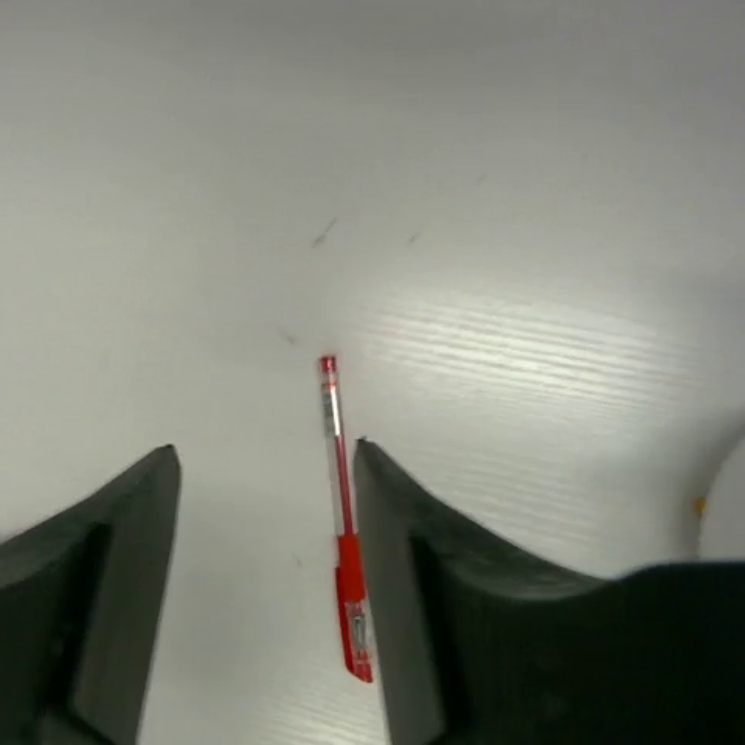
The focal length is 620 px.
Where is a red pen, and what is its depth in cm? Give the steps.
Pixel: (351, 590)
Edge pixels: (329, 355), (359, 677)
Apparent size = sqrt((359 - 329)^2 + (677 - 355)^2) = 323 px
Real size: about 14.8 cm
Depth = focal length * real size / apparent size = 620 * 14.8 / 323 = 28.4 cm
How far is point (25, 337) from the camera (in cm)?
31.5
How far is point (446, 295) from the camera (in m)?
0.291
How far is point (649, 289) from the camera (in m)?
0.280
